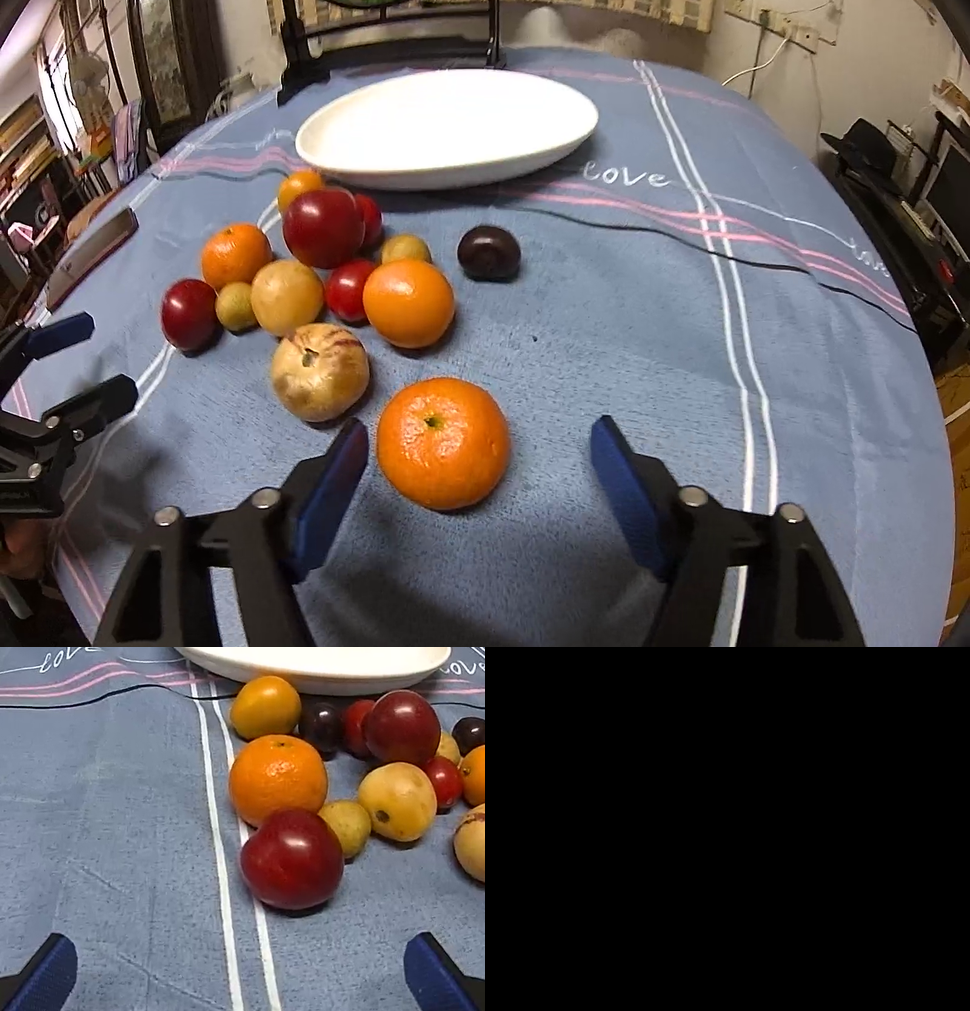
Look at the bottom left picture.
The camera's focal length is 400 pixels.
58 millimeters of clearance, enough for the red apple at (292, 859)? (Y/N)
Y

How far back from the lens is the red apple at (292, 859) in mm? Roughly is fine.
approximately 141 millimeters

